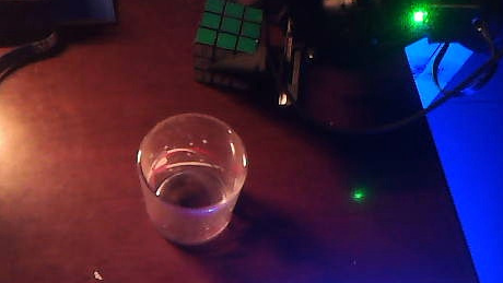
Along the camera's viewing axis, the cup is 0.43 m out.
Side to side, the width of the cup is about 0.08 m.
